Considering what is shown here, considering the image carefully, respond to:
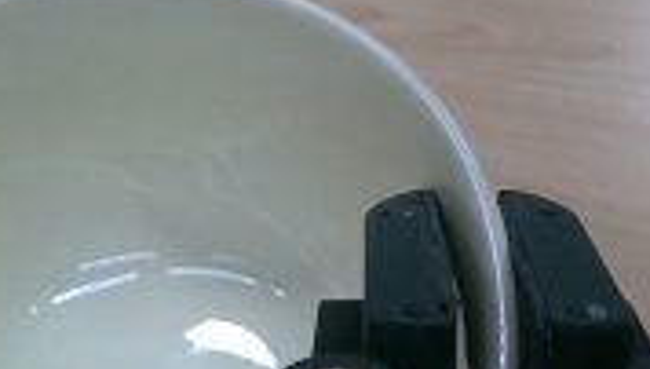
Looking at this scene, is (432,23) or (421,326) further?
(432,23)

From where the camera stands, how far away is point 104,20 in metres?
0.17

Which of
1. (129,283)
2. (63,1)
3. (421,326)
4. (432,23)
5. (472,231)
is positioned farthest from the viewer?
(432,23)

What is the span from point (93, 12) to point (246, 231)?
57 millimetres

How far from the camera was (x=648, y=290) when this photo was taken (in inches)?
8.26

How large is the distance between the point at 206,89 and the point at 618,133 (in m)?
0.14

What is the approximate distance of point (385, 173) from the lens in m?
0.15

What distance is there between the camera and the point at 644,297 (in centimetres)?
20.8

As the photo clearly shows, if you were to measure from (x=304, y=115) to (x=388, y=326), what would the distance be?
9.3cm

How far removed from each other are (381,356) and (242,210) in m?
0.11

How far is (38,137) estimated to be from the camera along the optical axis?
0.18 meters

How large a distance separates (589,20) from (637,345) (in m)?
0.23

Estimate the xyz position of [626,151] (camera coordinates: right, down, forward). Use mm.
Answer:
(94, -10, 241)

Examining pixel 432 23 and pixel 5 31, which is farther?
pixel 432 23

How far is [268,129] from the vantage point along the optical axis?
0.17 m

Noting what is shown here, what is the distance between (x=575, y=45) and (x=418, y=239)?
20.5cm

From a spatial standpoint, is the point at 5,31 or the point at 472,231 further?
the point at 5,31

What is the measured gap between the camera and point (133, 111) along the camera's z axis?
0.581 feet

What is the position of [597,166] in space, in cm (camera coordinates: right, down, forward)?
(8.4, -0.6, 24.0)

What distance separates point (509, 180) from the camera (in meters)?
0.24

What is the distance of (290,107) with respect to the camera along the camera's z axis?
0.17 meters

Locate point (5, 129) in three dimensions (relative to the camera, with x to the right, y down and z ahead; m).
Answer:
(-0.067, -0.011, 0.176)

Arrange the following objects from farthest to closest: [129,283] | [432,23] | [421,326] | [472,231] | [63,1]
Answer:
1. [432,23]
2. [129,283]
3. [63,1]
4. [472,231]
5. [421,326]
